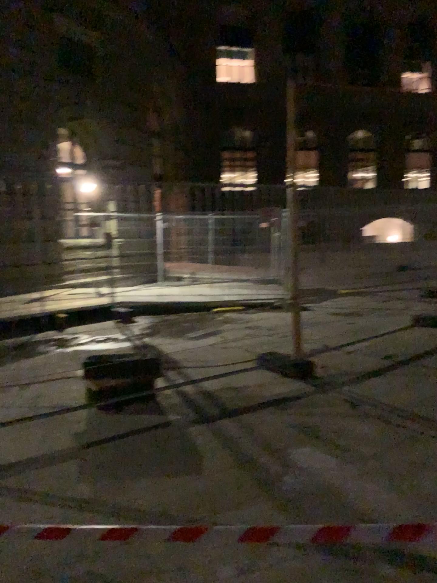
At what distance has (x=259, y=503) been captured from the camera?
2.66 meters

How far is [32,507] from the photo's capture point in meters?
2.67

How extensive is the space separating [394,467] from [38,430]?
2.61m

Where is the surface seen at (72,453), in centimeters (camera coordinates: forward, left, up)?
(337, 101, -117)

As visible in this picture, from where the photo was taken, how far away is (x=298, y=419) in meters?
3.86

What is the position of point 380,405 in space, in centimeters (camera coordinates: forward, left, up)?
(406, -136, -101)

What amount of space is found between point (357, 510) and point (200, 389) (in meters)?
2.31

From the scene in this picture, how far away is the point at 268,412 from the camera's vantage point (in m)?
4.04

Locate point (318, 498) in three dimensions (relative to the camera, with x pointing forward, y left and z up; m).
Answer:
(2.68, -0.56, -1.18)

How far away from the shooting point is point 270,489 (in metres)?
2.81

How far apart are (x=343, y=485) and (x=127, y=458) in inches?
55.8

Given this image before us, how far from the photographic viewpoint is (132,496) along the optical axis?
2777mm

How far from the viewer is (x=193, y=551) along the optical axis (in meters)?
2.19

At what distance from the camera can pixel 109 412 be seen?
4.12m

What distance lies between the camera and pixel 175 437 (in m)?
3.59
